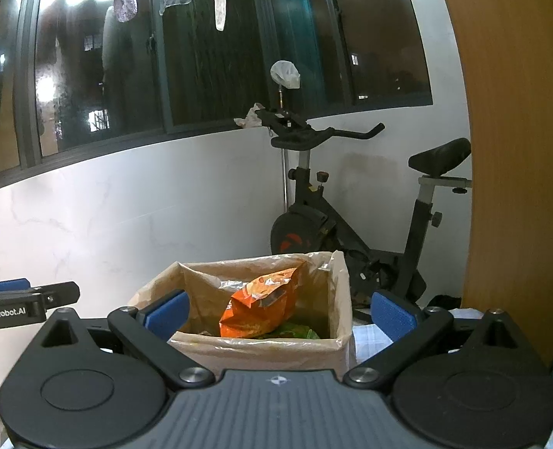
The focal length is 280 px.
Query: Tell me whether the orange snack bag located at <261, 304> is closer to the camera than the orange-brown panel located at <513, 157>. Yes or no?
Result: yes
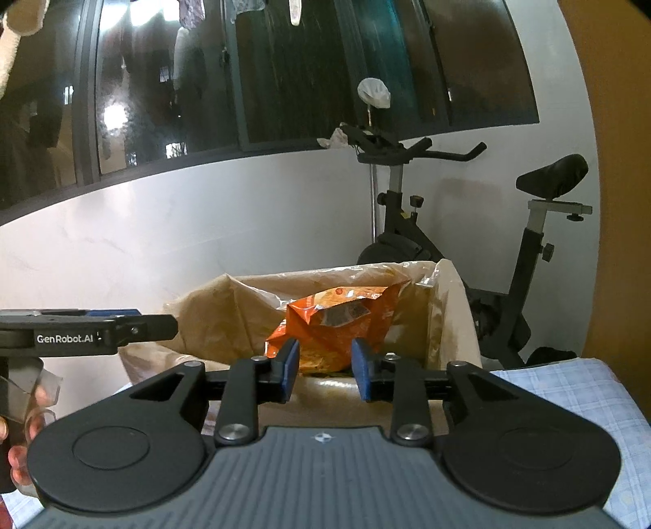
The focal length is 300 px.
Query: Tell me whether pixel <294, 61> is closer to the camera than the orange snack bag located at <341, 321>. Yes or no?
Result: no
